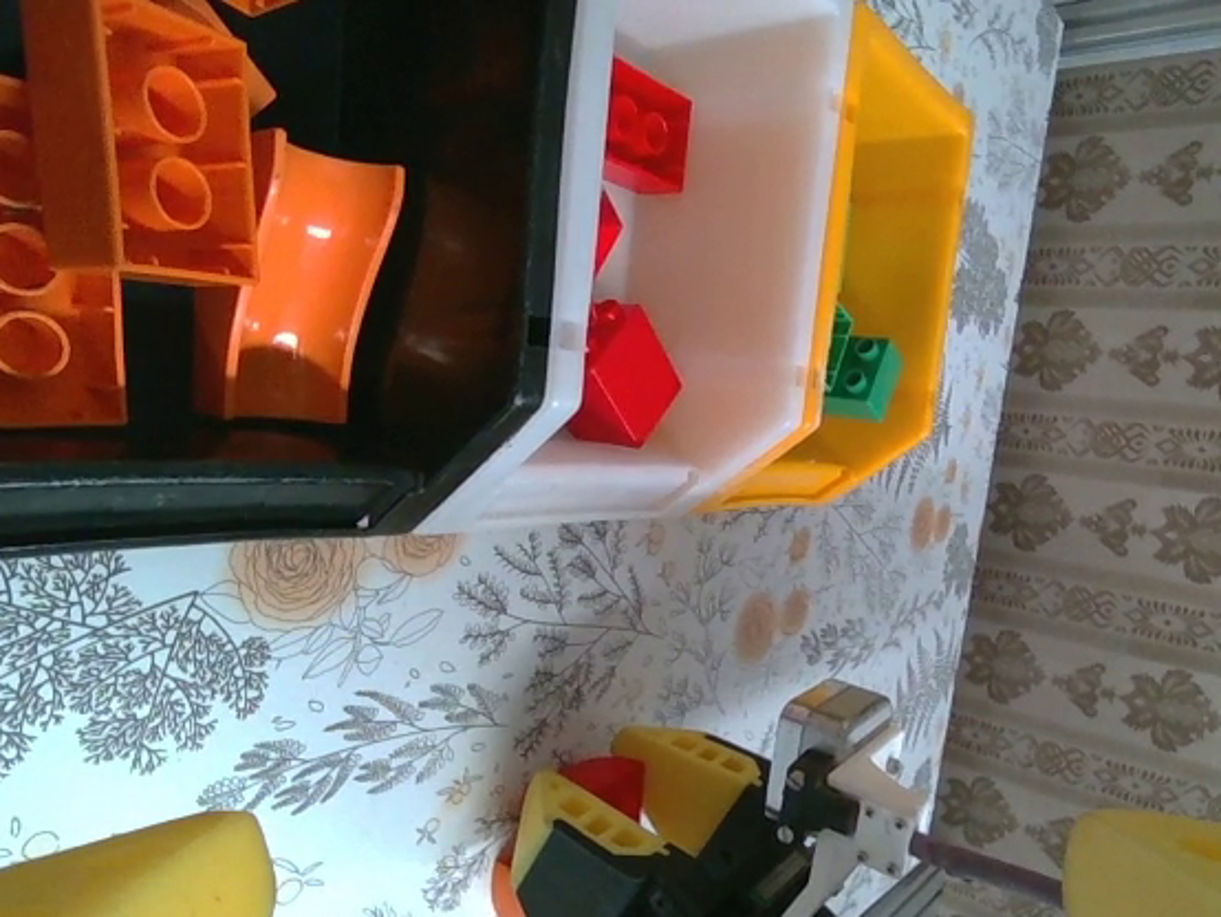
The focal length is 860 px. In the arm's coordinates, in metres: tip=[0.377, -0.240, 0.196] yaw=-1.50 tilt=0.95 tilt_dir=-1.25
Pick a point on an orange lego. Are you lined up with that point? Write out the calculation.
Orange lego: at (503, 896)
Spot straight below the gripper: (71, 575)
Error right in the image ≈ 0.118 m
Error up in the image ≈ -0.159 m
Image right, in the arm's axes = (cos(yaw), sin(yaw)) = (cos(-1.50), sin(-1.50)) = (0.071, -0.997)
Image up, in the arm's axes = (-sin(yaw), cos(yaw)) = (0.997, 0.071)
Move = error right · image right + error up · image up = 0.118 · (0.071, -0.997) + (-0.159) · (0.997, 0.071) = (-0.150, -0.129) m
Goal = tip + move = (0.377, -0.240) + (-0.150, -0.129) = (0.227, -0.369) m
Distance to move = √((-0.150)² + (-0.129)²) = 0.198 m
Lined up (within 0.02 m)? 0.198 ≥ 0.02, so no
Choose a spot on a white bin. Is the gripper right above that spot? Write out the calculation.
White bin: at (737, 265)
Spot straight below the gripper: (71, 575)
Error right in the image ≈ 0.199 m
Error up in the image ≈ 0.072 m
Image right, in the arm's axes = (cos(yaw), sin(yaw)) = (cos(-1.50), sin(-1.50)) = (0.071, -0.997)
Image up, in the arm's axes = (-sin(yaw), cos(yaw)) = (0.997, 0.071)
Move = error right · image right + error up · image up = 0.199 · (0.071, -0.997) + 0.072 · (0.997, 0.071) = (0.086, -0.193) m
Goal = tip + move = (0.377, -0.240) + (0.086, -0.193) = (0.463, -0.433) m
Distance to move = √(0.086² + (-0.193)²) = 0.211 m
Lined up (within 0.02 m)? 0.211 ≥ 0.02, so no
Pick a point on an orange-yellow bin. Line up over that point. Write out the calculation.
Orange-yellow bin: at (909, 221)
Spot straight below the gripper: (71, 575)
Error right in the image ≈ 0.322 m
Error up in the image ≈ 0.094 m
Image right, in the arm's axes = (cos(yaw), sin(yaw)) = (cos(-1.50), sin(-1.50)) = (0.071, -0.997)
Image up, in the arm's axes = (-sin(yaw), cos(yaw)) = (0.997, 0.071)
Move = error right · image right + error up · image up = 0.322 · (0.071, -0.997) + 0.094 · (0.997, 0.071) = (0.117, -0.314) m
Goal = tip + move = (0.377, -0.240) + (0.117, -0.314) = (0.494, -0.554) m
Distance to move = √(0.117² + (-0.314)²) = 0.335 m
Lined up before the move (within 0.02 m)? 0.335 ≥ 0.02, so no
